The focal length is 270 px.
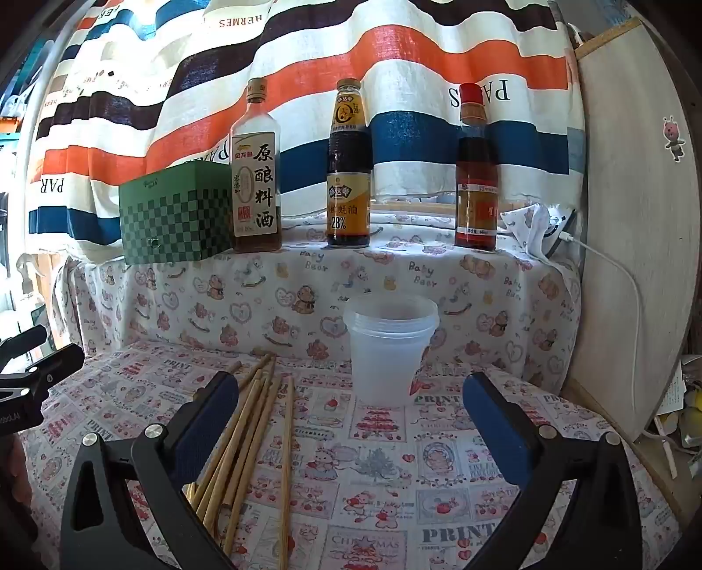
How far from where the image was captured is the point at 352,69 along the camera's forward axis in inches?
11.46

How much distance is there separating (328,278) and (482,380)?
25.4 cm

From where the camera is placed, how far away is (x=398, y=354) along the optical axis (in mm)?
242

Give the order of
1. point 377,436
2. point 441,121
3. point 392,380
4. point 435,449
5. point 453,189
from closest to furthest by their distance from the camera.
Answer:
1. point 435,449
2. point 377,436
3. point 392,380
4. point 441,121
5. point 453,189

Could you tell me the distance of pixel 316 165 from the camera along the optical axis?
360 mm

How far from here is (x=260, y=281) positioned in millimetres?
334

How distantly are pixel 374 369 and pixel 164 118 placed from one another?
19.85 inches

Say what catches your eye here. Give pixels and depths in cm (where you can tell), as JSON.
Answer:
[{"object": "clear plastic cup", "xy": [388, 351]}, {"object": "patterned tablecloth", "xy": [373, 461], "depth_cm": 19.6}]

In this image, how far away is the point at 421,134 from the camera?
10.82 inches

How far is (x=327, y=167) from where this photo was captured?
33.4cm

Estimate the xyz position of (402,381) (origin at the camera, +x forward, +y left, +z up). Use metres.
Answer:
(0.256, -0.051, -0.085)

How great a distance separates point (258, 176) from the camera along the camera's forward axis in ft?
1.020

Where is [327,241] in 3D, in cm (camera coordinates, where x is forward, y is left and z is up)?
(37.1, 3.3, 7.6)

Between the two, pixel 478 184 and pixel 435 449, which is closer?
pixel 435 449

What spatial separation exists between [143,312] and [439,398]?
0.479 meters

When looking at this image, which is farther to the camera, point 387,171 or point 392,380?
point 387,171

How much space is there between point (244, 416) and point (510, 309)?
349mm

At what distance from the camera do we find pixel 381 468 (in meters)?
0.188
